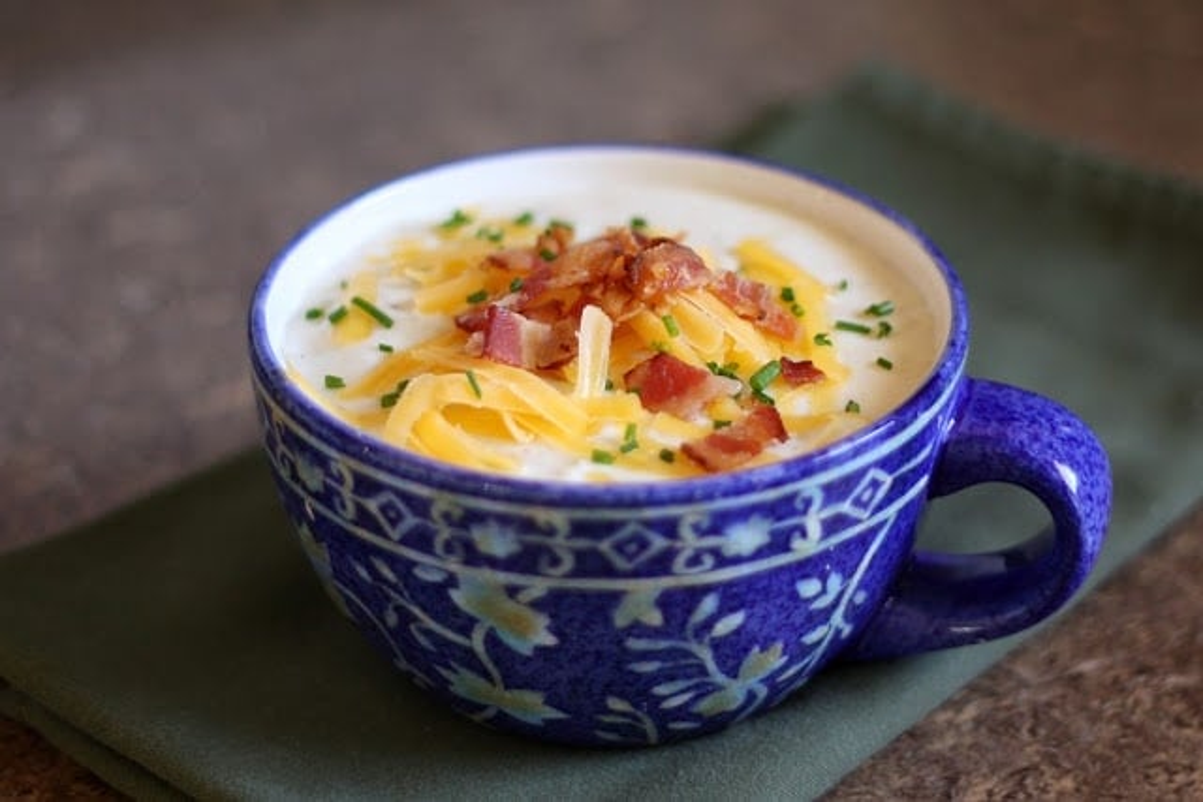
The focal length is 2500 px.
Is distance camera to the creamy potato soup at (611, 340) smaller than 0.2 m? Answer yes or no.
no
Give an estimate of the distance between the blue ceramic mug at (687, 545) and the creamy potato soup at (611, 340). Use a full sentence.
The 3D distance between the blue ceramic mug at (687, 545) and the creamy potato soup at (611, 340) comes to 0.049 m.
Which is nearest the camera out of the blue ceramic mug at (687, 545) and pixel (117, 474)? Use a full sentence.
Comparing how far the blue ceramic mug at (687, 545) and pixel (117, 474) are from the camera, the nearer is the blue ceramic mug at (687, 545).
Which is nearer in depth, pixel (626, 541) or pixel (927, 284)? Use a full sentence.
Of the two, pixel (626, 541) and pixel (927, 284), the one nearest the camera is pixel (626, 541).
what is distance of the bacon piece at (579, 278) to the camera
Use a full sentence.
The camera sees the bacon piece at (579, 278) at a depth of 0.433 m.
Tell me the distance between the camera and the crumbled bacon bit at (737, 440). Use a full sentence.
Seen from the camera, the crumbled bacon bit at (737, 440) lies at a depth of 0.399 m.
